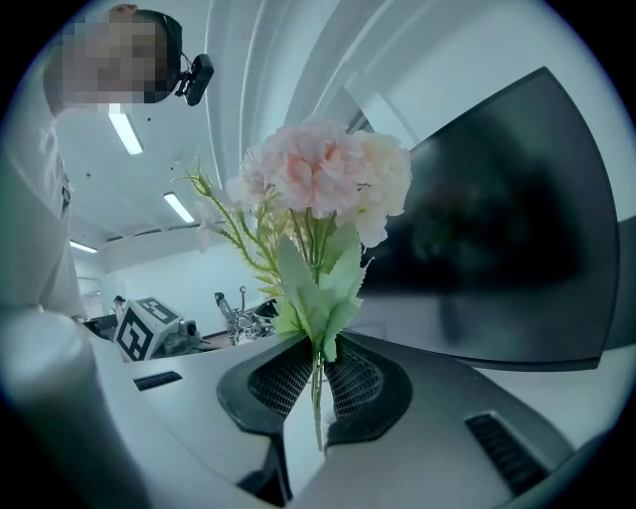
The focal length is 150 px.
> Is distance camera to the surface at column 351, row 274 smaller than 9 in? Answer yes or no.
yes
> What is the distance between the surface at column 265, row 345 and the surface at column 351, row 274, measured point to point? Give it in inches.
2.7
> Depth comparison between the surface at column 428, row 212 and the surface at column 282, row 375: which is farther?
surface at column 428, row 212
> So how far away from us is the surface at column 227, row 327 in this picture? Give it in inches.
97.3
> Let me know the depth of the surface at column 231, row 138. Give it in inches.
29.9
> Is the surface at column 265, row 345 more than 4 in from where the picture was taken? Answer yes or no.
no
